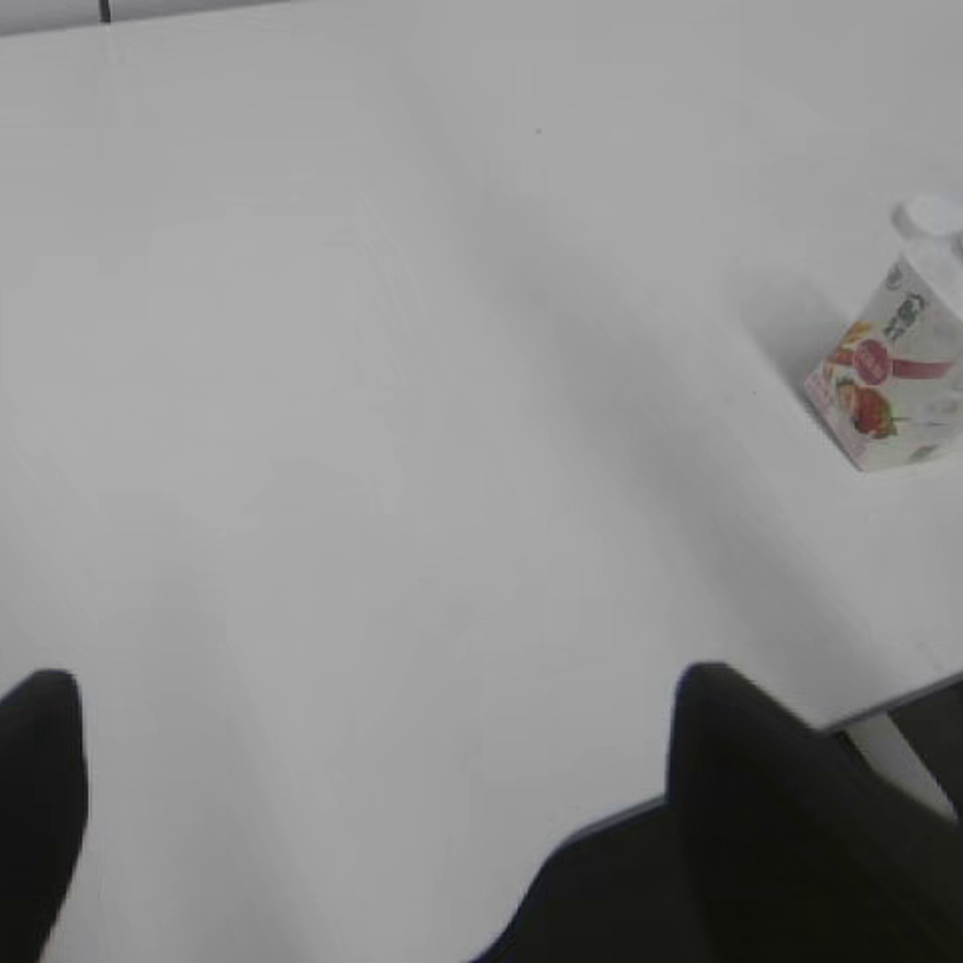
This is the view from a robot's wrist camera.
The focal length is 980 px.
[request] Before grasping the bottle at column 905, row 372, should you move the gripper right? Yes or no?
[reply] Yes
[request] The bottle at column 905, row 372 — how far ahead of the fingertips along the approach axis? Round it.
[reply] Approximately 29 cm
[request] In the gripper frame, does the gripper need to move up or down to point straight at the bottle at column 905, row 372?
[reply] Down
